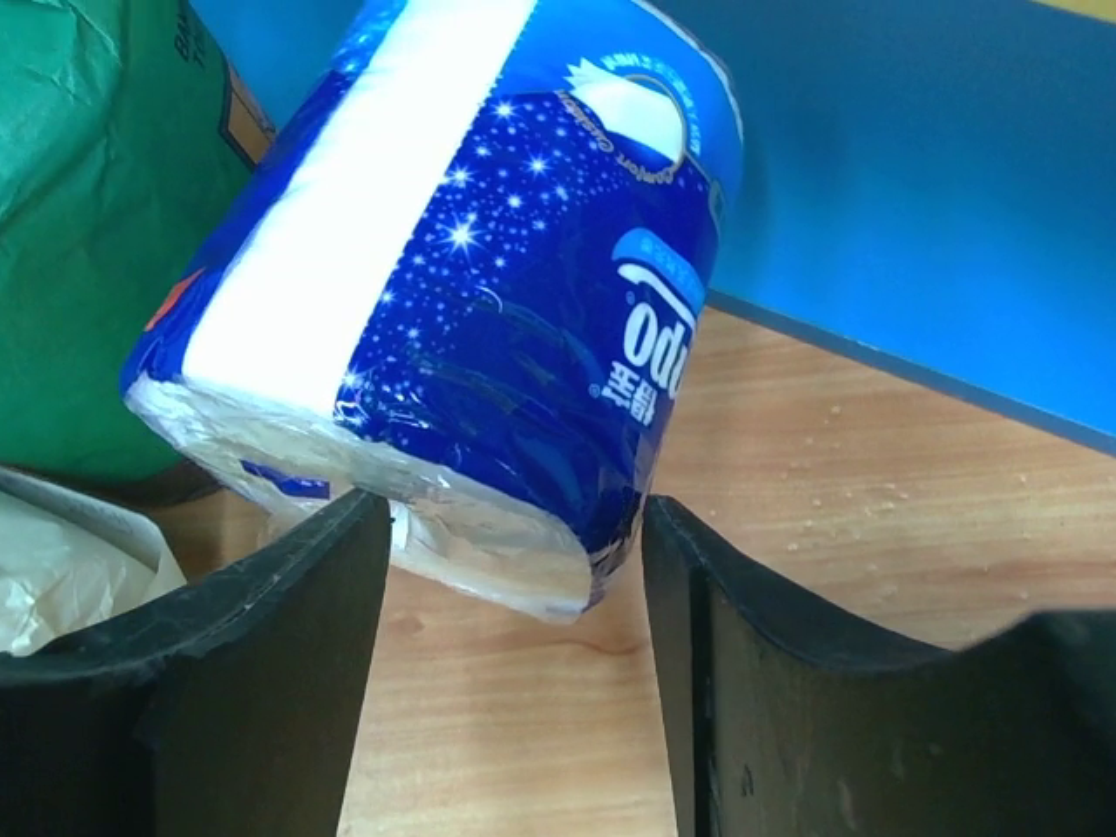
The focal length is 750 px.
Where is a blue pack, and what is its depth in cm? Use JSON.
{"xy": [414, 340], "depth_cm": 11.9}
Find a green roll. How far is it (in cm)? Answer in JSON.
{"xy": [40, 131], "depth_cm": 12.6}
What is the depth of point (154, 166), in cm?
14.5
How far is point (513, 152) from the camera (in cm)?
13.2
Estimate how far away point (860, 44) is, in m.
0.256
